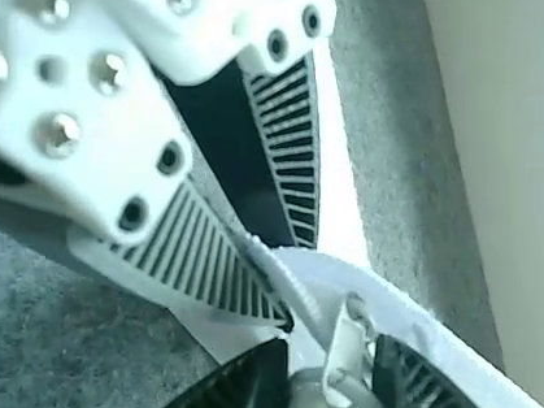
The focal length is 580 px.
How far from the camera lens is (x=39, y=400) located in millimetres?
244

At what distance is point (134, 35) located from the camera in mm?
93

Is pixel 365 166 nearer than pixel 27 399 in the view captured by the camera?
No

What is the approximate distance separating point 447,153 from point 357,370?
0.417 metres

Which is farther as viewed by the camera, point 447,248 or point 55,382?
point 447,248

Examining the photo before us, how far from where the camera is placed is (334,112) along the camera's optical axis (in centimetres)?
41.9

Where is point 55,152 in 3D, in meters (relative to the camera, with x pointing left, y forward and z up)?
(0.030, 0.087, 0.007)

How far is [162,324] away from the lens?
28.7 cm

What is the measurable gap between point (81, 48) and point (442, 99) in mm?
479

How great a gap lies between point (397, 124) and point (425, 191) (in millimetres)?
59

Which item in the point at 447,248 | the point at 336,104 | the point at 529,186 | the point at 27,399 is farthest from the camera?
the point at 529,186

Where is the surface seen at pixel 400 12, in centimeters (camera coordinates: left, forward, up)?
(-11.3, 51.7, 16.7)

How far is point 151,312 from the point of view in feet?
0.938

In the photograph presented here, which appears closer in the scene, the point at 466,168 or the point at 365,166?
the point at 365,166

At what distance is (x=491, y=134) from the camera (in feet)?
1.789

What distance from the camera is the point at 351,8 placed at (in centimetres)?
46.6

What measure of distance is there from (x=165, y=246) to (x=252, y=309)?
0.116ft

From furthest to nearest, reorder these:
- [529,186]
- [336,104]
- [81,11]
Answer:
[529,186]
[336,104]
[81,11]

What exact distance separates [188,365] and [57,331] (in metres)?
0.065

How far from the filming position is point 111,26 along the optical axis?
0.090 metres

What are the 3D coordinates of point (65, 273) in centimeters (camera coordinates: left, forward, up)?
(9.0, 26.5, -3.1)

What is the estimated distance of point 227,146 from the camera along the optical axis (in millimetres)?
145
